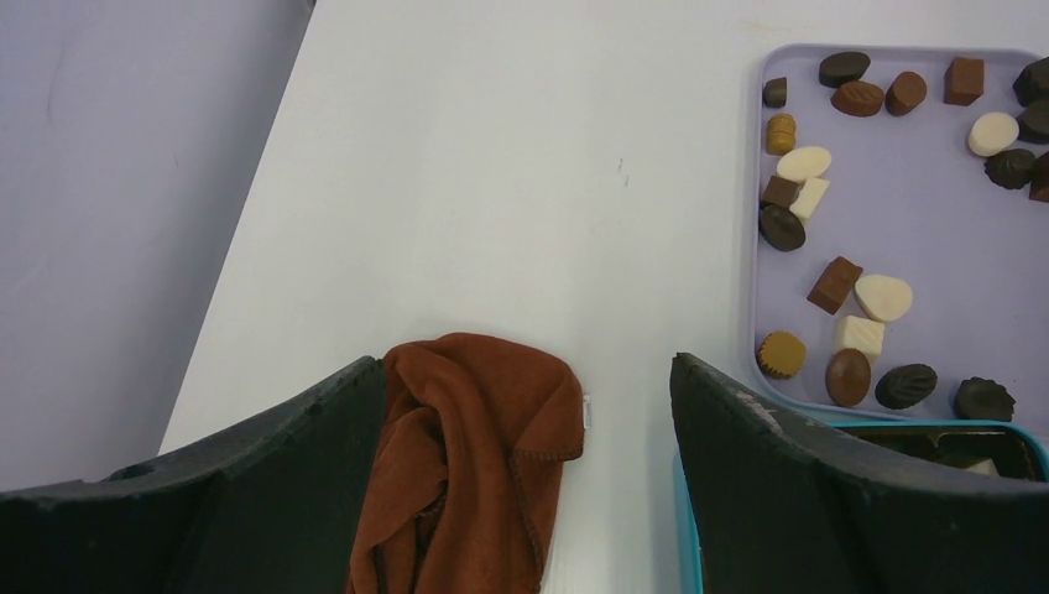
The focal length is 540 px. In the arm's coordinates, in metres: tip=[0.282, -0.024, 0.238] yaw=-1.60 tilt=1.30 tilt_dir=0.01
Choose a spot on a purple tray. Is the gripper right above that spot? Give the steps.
Purple tray: pixel (916, 217)
Going straight down, the gripper lands at: (573, 464)
Error right in the picture ~ 0.253 m
Error up in the picture ~ 0.164 m
Picture right, in the arm's axes = (cos(yaw), sin(yaw)) = (cos(-1.60), sin(-1.60)) = (-0.029, -1.000)
Picture up, in the arm's axes = (-sin(yaw), cos(yaw)) = (1.000, -0.029)
Move = error right * picture right + error up * picture up = 0.253 * (-0.029, -1.000) + 0.164 * (1.000, -0.029) = (0.157, -0.258) m
Target = tip + move = (0.282, -0.024) + (0.157, -0.258) = (0.439, -0.282) m
Distance to move = sqrt(0.157**2 + (-0.258)**2) = 0.302 m
Lined up (within 0.02 m)? 0.302 >= 0.02, so no
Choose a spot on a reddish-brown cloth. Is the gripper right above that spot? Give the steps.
Reddish-brown cloth: pixel (483, 430)
Going straight down, the gripper lands at: (573, 464)
Error right in the picture ~ -0.056 m
Error up in the picture ~ 0.018 m
Picture right, in the arm's axes = (cos(yaw), sin(yaw)) = (cos(-1.60), sin(-1.60)) = (-0.029, -1.000)
Picture up, in the arm's axes = (-sin(yaw), cos(yaw)) = (1.000, -0.029)
Move = error right * picture right + error up * picture up = -0.056 * (-0.029, -1.000) + 0.018 * (1.000, -0.029) = (0.020, 0.055) m
Target = tip + move = (0.282, -0.024) + (0.020, 0.055) = (0.302, 0.031) m
Distance to move = sqrt(0.020**2 + 0.055**2) = 0.059 m
Lined up (within 0.02 m)? 0.059 >= 0.02, so no
